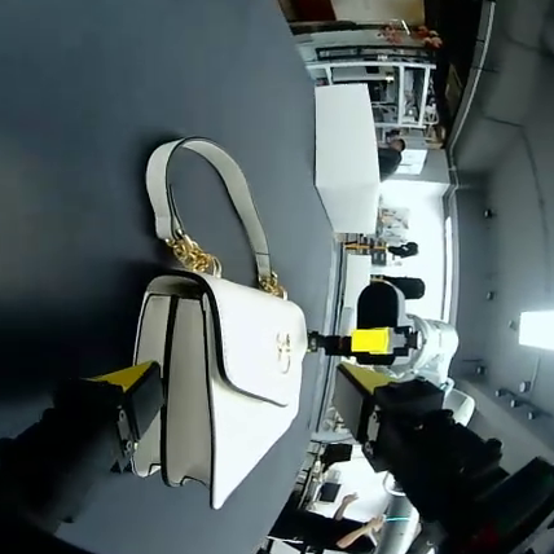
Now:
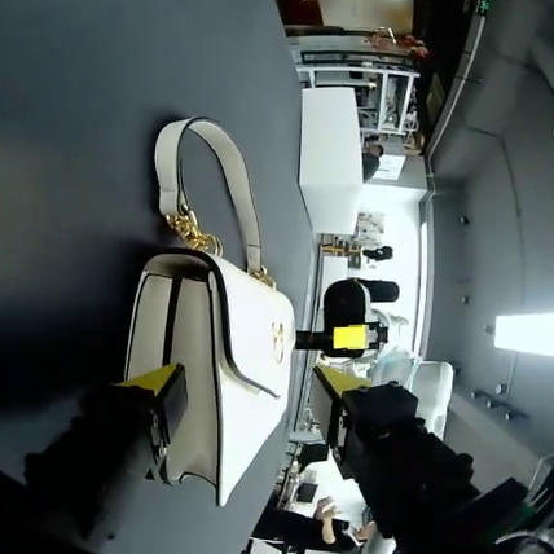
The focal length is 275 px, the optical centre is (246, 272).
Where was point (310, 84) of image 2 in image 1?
[327, 81]
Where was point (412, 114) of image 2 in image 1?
[431, 106]
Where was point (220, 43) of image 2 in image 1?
[216, 53]
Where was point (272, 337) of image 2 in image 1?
[277, 348]
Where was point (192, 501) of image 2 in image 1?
[200, 500]
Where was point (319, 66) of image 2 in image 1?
[335, 62]
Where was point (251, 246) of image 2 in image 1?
[260, 254]
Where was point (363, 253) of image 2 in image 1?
[388, 249]
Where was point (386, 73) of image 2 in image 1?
[402, 65]
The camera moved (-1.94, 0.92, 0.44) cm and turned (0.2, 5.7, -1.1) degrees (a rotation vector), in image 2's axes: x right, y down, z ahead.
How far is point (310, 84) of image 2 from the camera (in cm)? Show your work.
Match in image 1: (327, 81)
Lens distortion: too large to triangulate
Depth by eye: about 271.5 cm
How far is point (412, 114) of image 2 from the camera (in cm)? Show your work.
Match in image 1: (431, 106)
Lens distortion: too large to triangulate
Depth by eye: about 312.5 cm
